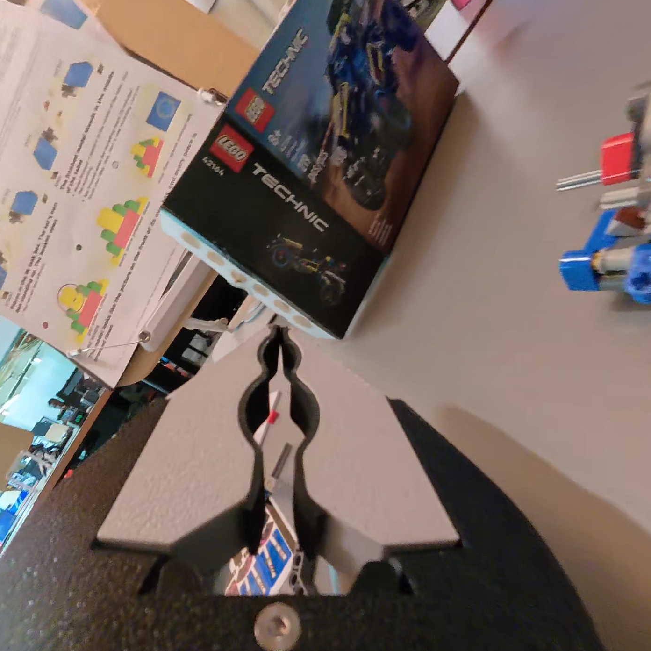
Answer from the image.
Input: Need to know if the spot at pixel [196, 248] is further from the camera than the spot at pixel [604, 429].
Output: yes
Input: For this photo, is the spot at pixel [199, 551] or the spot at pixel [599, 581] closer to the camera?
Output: the spot at pixel [199, 551]
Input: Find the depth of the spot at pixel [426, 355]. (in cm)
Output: around 19.3 centimeters
